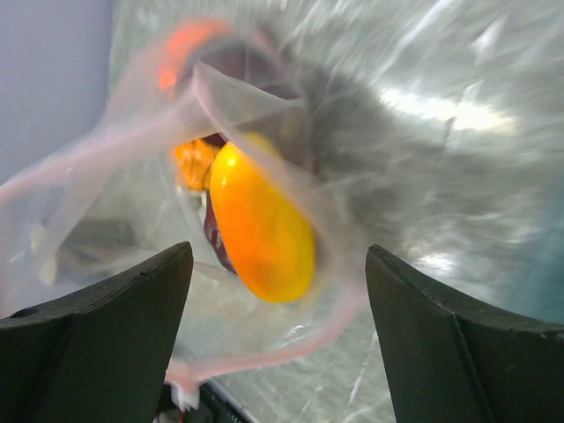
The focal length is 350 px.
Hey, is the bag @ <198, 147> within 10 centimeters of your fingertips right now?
nope
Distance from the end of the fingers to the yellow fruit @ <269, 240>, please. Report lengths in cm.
8.0 centimeters
